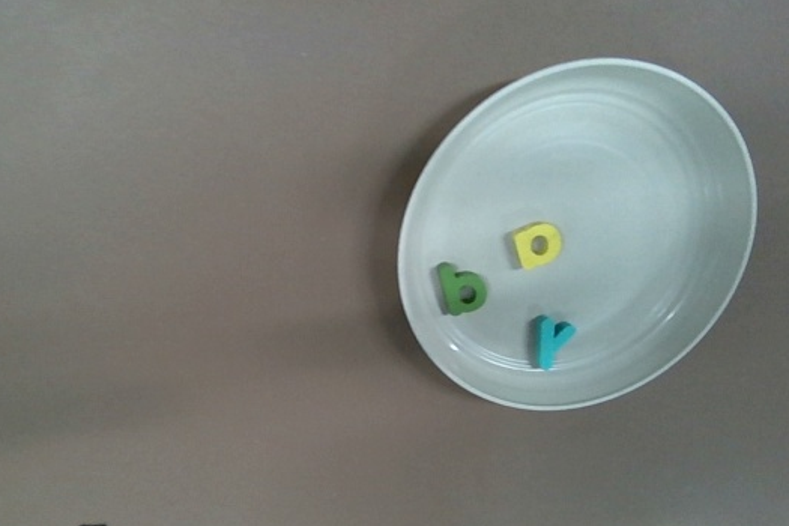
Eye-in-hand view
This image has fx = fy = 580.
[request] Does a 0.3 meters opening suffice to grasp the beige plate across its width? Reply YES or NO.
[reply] YES
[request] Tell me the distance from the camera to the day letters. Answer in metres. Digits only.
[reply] 0.338
